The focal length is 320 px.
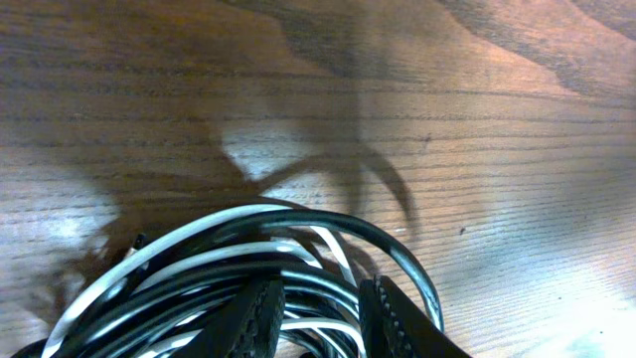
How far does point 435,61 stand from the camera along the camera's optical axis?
87 mm

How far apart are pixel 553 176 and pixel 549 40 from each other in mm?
64

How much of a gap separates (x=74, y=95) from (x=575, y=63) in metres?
0.142

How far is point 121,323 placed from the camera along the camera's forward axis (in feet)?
0.250

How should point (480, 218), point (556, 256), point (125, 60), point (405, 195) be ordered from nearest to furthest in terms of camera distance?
point (125, 60), point (405, 195), point (480, 218), point (556, 256)

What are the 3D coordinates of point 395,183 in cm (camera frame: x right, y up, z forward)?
(2.4, -0.1, 10.6)

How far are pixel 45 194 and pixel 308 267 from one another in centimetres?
6.7

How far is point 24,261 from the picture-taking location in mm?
77

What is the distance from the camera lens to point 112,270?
7.7 cm

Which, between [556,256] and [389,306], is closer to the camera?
[389,306]

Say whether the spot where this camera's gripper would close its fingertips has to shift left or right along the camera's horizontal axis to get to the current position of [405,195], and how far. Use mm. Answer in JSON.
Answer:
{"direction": "right", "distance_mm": 30}

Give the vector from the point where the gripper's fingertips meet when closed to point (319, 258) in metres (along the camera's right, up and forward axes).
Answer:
(0.001, 0.008, 0.012)

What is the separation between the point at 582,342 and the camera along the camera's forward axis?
29.0 centimetres

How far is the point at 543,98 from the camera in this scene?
110mm

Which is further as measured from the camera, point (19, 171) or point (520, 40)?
point (520, 40)

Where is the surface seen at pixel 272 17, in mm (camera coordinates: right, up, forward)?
(-10, 35, 68)

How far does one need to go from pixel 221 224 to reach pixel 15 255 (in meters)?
0.047

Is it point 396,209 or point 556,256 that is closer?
point 396,209

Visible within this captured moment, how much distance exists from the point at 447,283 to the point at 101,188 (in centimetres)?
14.3

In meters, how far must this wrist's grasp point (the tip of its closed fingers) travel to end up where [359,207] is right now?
0.030

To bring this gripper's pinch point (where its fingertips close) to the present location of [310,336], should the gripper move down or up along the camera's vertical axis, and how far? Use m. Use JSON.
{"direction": "down", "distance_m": 0.021}

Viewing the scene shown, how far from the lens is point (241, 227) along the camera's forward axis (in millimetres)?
88

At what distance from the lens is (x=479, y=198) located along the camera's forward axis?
4.95 inches

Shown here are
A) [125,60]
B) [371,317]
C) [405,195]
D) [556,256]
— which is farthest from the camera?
[556,256]

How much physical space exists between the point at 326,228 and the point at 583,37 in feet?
0.333

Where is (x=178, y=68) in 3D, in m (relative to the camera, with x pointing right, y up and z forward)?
(-0.030, 0.023, 0.067)

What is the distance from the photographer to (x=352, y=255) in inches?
4.50
